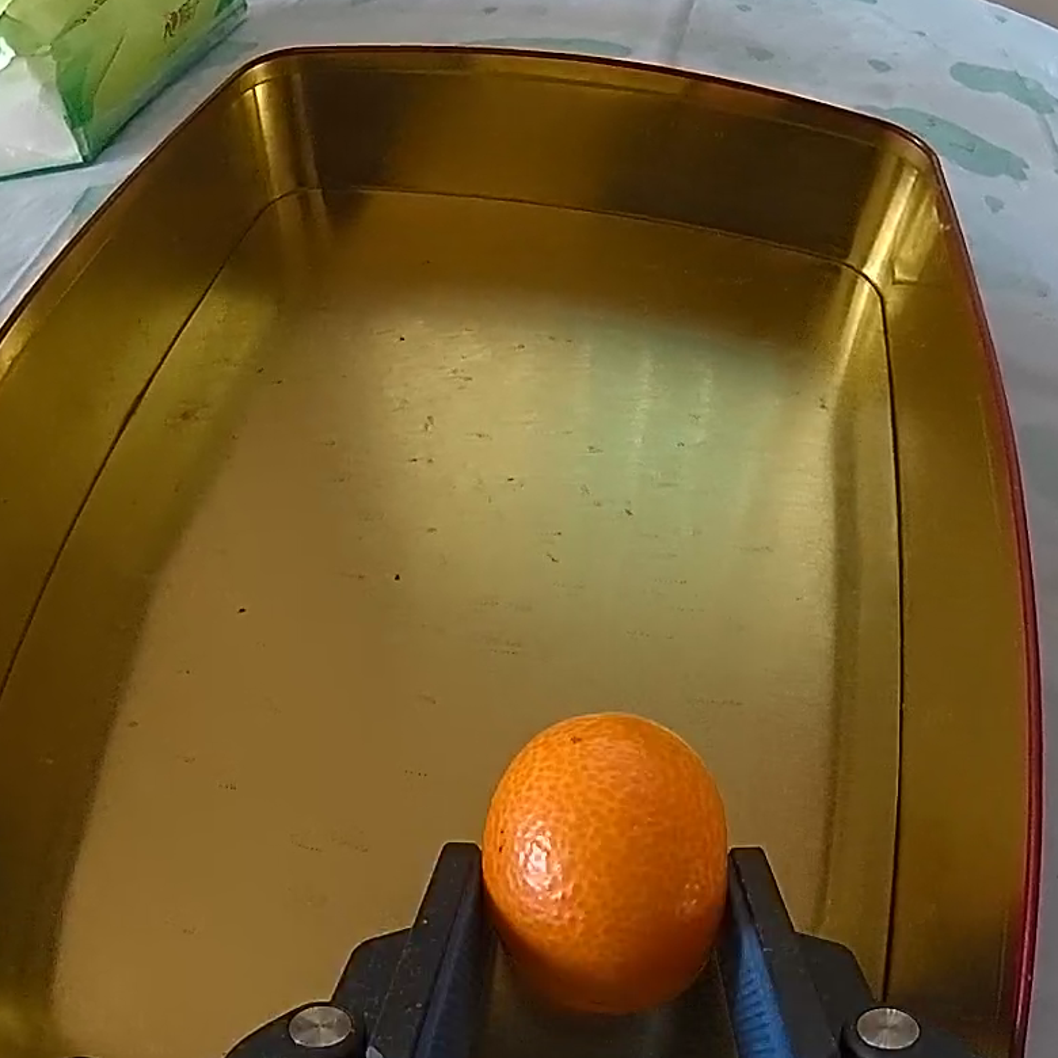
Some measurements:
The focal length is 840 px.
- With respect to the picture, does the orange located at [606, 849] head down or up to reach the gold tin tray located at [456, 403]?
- Up.
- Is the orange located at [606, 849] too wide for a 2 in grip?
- No.
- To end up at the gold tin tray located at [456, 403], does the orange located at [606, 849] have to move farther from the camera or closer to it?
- Farther.
